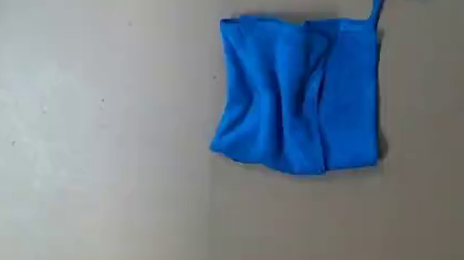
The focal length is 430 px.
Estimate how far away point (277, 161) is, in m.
0.42
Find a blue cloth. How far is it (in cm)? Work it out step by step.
Position in the image: (302, 104)
Opposite edges: (226, 66), (377, 73)
Span in the image = sqrt((377 - 226)^2 + (73 - 66)^2) = 151 px
Actual span ≈ 14.2 cm
Depth = focal length * actual span / span in the image = 430 * 14.2 / 151 = 40.4 cm
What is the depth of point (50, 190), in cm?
45.0
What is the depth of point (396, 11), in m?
0.39
